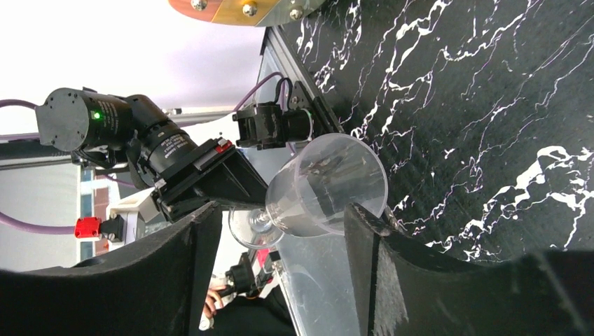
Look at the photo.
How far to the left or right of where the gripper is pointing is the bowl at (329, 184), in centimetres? 2.5 to the right
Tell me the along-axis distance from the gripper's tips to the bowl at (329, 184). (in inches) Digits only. 0.6
